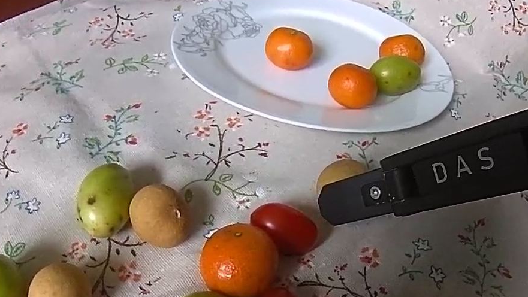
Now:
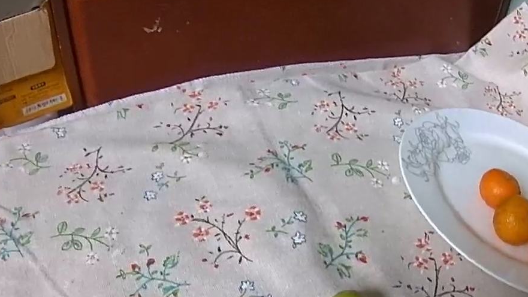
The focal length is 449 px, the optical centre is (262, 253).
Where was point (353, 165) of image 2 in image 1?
[127, 63]
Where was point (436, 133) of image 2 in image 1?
[218, 16]
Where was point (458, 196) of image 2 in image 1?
[244, 64]
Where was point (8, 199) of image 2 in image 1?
out of view
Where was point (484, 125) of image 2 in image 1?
[276, 0]
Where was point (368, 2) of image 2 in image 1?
out of view
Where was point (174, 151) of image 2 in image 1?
out of view
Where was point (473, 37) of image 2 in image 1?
out of view
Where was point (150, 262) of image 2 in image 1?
out of view
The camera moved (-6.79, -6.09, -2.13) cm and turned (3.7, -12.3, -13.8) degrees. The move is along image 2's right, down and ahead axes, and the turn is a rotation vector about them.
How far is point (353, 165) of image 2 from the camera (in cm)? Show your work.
Same point in image 1: (127, 63)
Lens distortion: too large to triangulate
Depth ≈ 32.9 cm
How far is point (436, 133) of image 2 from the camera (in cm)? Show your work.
Same point in image 1: (218, 16)
Lens distortion: too large to triangulate
Depth ≈ 34.6 cm
